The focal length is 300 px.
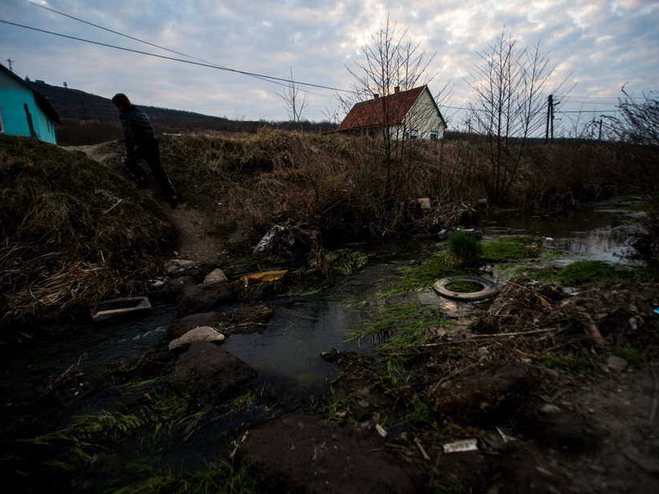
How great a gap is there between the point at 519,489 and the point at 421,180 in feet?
29.6

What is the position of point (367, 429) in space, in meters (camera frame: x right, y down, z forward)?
(0.27, 1.25, 2.07)

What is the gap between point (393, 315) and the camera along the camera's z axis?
3736 millimetres

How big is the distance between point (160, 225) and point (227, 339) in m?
4.65

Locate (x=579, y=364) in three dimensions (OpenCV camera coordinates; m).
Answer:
(1.83, 0.86, 2.14)

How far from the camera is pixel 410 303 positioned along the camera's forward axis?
13.1 ft

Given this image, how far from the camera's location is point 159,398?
2651 mm

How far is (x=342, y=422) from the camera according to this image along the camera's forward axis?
7.04 ft

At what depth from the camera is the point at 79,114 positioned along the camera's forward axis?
2283 inches

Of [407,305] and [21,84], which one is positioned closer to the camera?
[407,305]

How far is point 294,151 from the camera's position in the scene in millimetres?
10699

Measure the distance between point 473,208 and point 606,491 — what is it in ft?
29.9

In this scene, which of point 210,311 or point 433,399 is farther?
point 210,311

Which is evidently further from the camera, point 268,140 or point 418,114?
point 268,140

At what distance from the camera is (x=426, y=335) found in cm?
316

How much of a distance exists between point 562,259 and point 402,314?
3.41 metres

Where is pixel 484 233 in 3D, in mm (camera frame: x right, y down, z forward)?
(4152, -374, 7920)

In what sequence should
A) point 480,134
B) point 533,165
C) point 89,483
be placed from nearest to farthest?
1. point 89,483
2. point 480,134
3. point 533,165

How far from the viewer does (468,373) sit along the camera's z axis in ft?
7.30

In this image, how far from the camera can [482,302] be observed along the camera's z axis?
12.5 ft

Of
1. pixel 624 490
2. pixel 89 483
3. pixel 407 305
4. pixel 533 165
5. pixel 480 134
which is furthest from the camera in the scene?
pixel 533 165

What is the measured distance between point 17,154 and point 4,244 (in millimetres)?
2994

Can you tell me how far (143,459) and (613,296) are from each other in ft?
13.4
